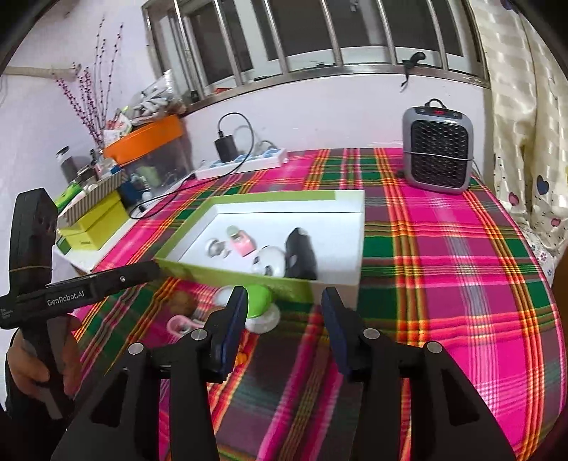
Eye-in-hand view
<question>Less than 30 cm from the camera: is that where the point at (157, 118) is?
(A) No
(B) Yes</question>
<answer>(A) No</answer>
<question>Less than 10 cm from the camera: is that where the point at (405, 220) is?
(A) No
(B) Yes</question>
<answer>(A) No</answer>
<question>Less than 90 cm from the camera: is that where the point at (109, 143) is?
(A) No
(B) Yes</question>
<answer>(B) Yes</answer>
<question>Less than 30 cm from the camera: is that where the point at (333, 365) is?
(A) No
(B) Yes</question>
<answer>(B) Yes</answer>
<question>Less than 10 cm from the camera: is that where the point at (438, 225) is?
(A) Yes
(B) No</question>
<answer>(B) No</answer>
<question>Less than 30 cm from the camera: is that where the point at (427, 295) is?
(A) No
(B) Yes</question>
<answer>(B) Yes</answer>
